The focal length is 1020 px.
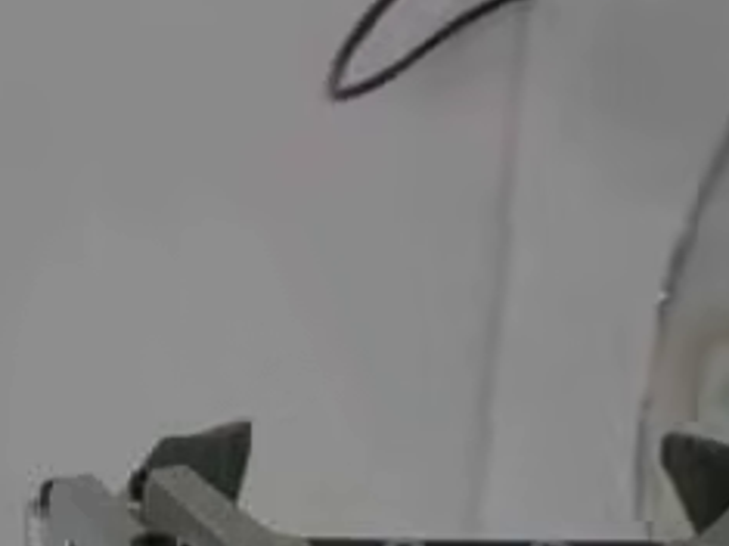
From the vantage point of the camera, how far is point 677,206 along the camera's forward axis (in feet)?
1.351

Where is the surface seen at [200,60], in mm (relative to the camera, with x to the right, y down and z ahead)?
(-97, -126, 602)

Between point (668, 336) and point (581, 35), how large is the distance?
0.696 feet

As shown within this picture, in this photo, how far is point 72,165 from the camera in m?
0.590

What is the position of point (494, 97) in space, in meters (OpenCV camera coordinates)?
(0.083, -0.111, 0.634)

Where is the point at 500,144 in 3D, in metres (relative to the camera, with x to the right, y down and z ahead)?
(0.086, -0.081, 0.633)

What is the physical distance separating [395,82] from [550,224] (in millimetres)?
142

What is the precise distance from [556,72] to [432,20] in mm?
102

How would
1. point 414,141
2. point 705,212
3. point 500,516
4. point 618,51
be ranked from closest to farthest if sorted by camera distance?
point 705,212
point 618,51
point 500,516
point 414,141

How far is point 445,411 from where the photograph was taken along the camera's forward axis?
0.622 meters

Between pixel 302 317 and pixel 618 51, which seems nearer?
pixel 618 51

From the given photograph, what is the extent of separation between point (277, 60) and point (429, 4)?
0.103 m

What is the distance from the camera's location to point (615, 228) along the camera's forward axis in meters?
0.468

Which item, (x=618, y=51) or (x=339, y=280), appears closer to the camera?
(x=618, y=51)

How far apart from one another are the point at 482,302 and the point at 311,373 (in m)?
0.112

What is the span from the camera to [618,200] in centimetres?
46.7

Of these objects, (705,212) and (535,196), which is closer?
(705,212)

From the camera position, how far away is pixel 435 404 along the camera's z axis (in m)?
0.621

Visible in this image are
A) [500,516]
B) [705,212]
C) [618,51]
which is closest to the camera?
[705,212]

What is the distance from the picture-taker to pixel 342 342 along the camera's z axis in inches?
24.20

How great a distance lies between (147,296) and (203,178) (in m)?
0.075

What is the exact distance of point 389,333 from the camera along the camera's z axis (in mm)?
619

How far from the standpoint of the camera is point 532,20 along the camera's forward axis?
2.043 feet
